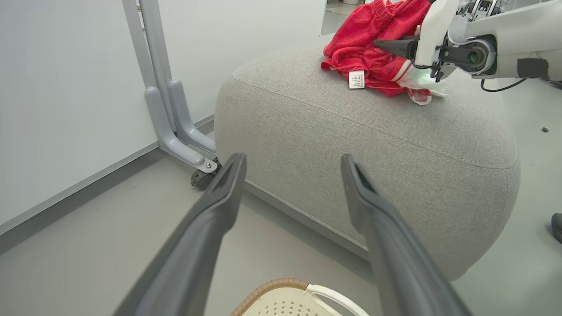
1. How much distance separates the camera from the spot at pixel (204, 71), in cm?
78.9 centimeters
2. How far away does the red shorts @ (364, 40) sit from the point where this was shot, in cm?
41.6 centimeters
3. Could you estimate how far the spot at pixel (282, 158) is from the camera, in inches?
18.6 inches
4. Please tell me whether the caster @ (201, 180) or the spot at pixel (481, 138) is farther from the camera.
the caster @ (201, 180)
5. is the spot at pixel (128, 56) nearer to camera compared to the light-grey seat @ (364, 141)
no
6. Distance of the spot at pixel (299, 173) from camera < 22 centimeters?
no
